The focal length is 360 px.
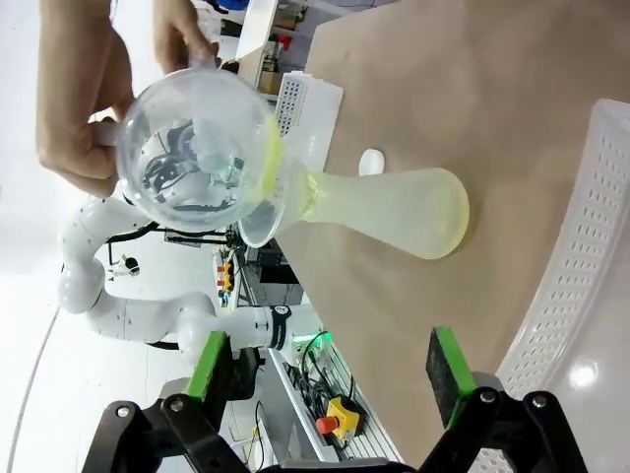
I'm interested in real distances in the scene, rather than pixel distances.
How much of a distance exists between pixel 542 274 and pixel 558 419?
0.236m

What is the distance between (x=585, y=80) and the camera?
0.223 metres

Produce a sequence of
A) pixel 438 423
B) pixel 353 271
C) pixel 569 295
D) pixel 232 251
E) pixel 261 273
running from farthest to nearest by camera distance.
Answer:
1. pixel 261 273
2. pixel 232 251
3. pixel 353 271
4. pixel 438 423
5. pixel 569 295

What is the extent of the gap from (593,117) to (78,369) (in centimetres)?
351.0

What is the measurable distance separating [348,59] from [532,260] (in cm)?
53.8

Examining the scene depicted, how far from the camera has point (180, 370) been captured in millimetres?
3014

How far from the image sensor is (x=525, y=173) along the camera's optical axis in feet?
0.958

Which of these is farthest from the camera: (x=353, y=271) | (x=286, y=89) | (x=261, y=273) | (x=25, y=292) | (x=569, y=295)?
(x=25, y=292)

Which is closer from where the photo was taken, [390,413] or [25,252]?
[390,413]

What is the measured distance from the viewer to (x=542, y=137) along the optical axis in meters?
0.272

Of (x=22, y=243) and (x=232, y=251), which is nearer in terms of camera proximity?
(x=232, y=251)

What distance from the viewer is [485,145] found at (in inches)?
13.33

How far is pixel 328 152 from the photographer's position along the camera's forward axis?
0.699 metres

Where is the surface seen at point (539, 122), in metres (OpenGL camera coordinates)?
(0.205, 0.112, -0.274)

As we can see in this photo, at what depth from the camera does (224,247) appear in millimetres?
2323

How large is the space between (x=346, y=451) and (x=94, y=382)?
2.710 m

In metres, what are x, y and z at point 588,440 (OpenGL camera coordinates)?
(0.219, -0.160, -0.196)

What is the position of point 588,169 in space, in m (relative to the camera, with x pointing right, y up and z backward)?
(0.164, 0.045, -0.171)

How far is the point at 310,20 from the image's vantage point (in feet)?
10.789

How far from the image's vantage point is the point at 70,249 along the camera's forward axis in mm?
657

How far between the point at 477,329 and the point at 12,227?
5153mm

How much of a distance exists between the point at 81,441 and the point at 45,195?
118.21 inches

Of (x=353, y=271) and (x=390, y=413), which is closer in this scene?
(x=390, y=413)
